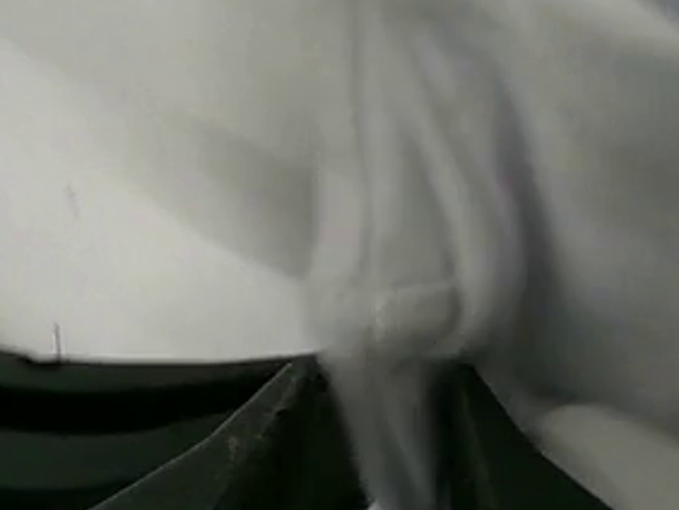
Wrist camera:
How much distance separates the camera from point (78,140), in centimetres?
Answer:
27.7
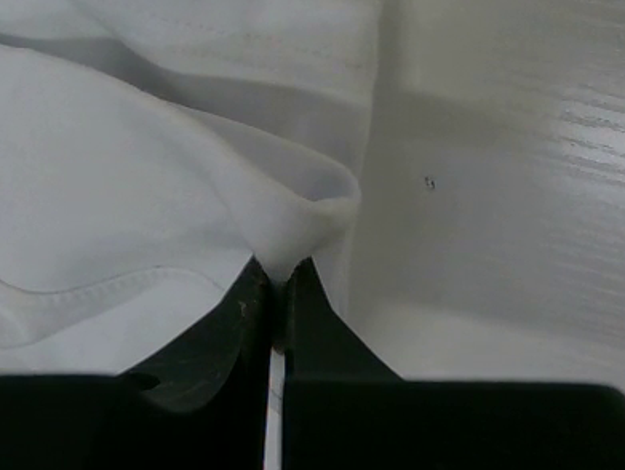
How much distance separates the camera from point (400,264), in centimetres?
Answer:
19.5
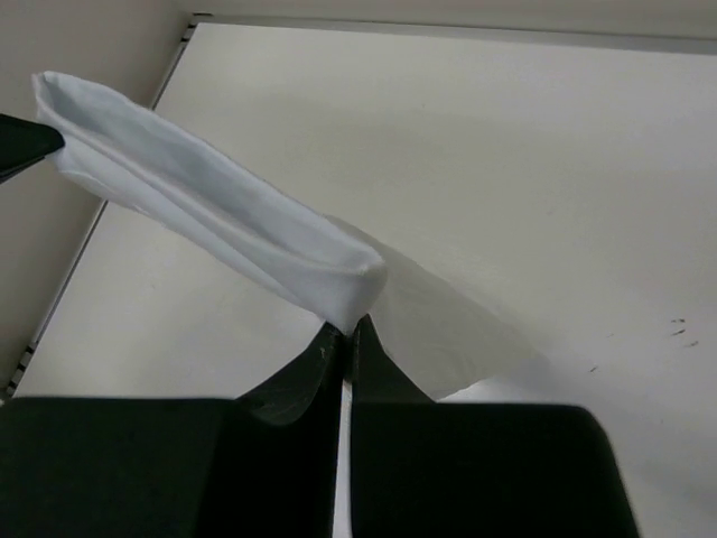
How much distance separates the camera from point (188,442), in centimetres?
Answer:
3.2
